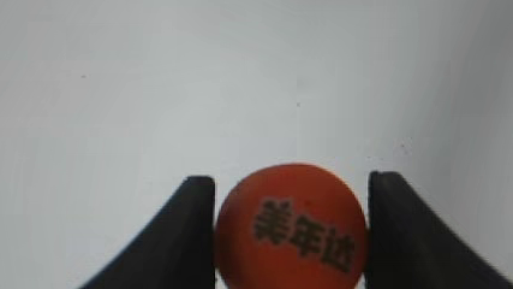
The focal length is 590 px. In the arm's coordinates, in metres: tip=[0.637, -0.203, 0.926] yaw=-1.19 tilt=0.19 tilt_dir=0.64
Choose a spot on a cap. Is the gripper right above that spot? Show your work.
Cap: pixel (291, 240)
Spot straight below the gripper: (295, 223)
Error right in the picture ≈ 0.000 m
Error up in the picture ≈ 0.004 m
Picture right, in the arm's axes = (cos(yaw), sin(yaw)) = (cos(-1.19), sin(-1.19)) = (0.372, -0.928)
Picture up, in the arm's axes = (-sin(yaw), cos(yaw)) = (0.928, 0.372)
Move = error right · picture right + error up · picture up = 0.000 · (0.372, -0.928) + 0.004 · (0.928, 0.372) = (0.004, 0.001) m
Target = tip + move = (0.637, -0.203) + (0.004, 0.001) = (0.641, -0.202) m
Length of the move = √(0.004² + 0.001²) = 0.004 m
Lined up (within 0.02 m)? 0.004 < 0.02, so yes
